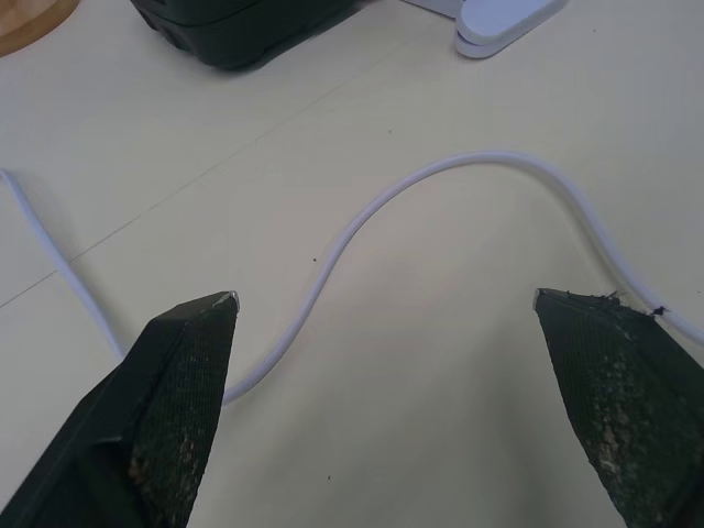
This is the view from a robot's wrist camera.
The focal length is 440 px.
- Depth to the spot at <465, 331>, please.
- 14.6 cm
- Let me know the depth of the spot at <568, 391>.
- 8.7 cm
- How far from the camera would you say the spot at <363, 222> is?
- 18.1 cm
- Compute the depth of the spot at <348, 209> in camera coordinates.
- 18.7 cm
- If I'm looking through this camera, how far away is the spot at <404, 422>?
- 13.4 cm
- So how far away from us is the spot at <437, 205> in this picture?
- 17.8 cm
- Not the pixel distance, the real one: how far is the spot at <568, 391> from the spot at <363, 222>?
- 11.1 cm
